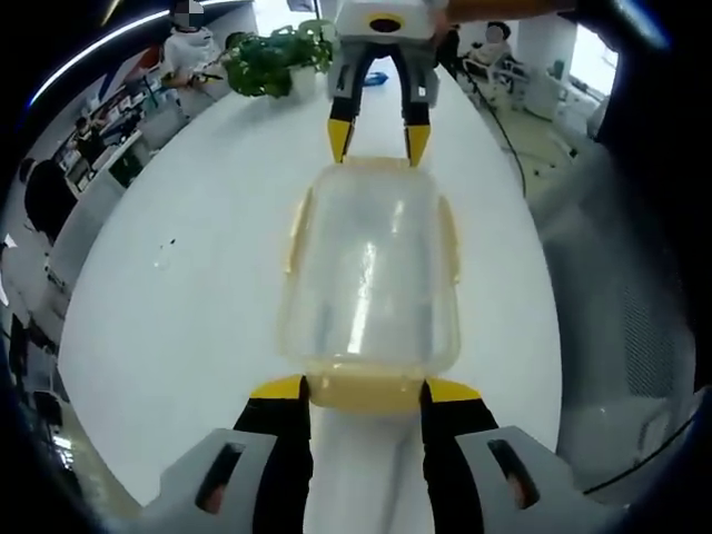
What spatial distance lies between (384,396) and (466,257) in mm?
204

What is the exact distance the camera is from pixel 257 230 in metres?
0.30

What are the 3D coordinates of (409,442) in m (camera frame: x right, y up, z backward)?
(0.042, -0.157, -0.166)

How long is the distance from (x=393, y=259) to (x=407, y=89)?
0.16 m

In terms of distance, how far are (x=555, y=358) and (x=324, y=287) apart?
0.882 feet

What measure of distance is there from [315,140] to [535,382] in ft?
1.73

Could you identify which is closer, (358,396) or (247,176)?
(358,396)

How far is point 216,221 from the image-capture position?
32.5 centimetres

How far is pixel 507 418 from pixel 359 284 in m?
0.20

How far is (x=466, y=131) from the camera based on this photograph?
41.8cm

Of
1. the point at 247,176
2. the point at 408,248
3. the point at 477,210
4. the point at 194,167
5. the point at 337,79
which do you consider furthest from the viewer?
the point at 194,167

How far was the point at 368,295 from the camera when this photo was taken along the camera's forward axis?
20.4cm

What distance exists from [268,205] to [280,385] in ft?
0.98

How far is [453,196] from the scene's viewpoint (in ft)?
1.02

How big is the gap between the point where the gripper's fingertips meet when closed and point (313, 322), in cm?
8.2

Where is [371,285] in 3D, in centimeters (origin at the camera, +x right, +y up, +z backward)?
(0.7, -1.6, -20.9)

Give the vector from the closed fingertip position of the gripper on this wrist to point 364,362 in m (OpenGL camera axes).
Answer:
(0.003, -0.025, -0.052)

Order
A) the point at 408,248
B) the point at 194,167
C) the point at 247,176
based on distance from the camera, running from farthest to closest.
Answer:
the point at 194,167, the point at 247,176, the point at 408,248

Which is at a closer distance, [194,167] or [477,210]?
[477,210]

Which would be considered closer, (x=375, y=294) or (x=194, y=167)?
(x=375, y=294)

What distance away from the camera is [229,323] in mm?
237

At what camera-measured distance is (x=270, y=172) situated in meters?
0.37

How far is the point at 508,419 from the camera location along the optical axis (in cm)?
16.4

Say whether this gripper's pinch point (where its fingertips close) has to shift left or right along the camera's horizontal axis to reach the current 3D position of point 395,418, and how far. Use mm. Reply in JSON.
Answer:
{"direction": "right", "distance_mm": 31}

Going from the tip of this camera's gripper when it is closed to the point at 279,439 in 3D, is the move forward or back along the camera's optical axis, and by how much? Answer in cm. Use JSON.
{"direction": "back", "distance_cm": 6.9}

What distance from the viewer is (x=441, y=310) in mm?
202

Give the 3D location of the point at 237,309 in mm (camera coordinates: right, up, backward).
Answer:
(-147, -50, -245)
